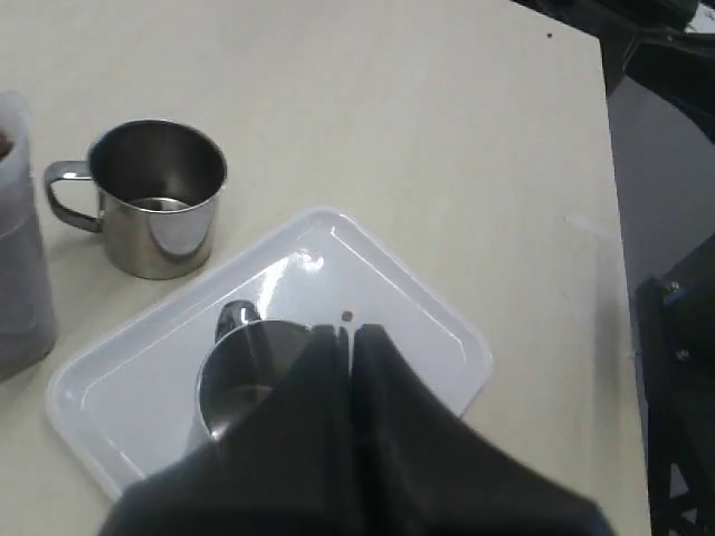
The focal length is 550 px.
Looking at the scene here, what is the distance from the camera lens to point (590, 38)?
83.4cm

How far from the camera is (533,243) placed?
0.511 m

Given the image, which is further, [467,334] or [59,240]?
[467,334]

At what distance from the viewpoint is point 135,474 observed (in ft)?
0.929

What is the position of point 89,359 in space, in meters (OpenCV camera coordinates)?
(-0.148, 0.065, 0.310)

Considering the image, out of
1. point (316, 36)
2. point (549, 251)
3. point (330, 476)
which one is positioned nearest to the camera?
point (330, 476)

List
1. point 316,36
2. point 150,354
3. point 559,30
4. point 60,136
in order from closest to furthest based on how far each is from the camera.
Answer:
point 150,354, point 60,136, point 316,36, point 559,30

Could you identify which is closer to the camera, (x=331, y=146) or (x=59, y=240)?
(x=59, y=240)

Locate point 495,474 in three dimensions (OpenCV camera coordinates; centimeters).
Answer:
(1.6, 2.7, 6.4)

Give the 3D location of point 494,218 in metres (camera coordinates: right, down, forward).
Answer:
(0.131, -0.023, 0.518)

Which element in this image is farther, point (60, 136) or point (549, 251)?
point (549, 251)

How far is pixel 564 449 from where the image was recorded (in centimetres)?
38.7

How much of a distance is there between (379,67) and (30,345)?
0.452 m

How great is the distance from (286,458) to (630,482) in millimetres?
401

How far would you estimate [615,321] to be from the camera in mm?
479

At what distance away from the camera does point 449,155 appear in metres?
0.554

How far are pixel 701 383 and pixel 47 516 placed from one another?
1.504 feet

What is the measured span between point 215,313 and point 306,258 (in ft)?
0.295

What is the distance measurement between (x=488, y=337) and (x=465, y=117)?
273 mm

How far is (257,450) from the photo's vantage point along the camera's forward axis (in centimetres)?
6.7

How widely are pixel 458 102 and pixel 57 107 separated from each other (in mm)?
396

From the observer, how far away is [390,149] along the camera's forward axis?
534mm

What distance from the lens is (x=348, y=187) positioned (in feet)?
1.604
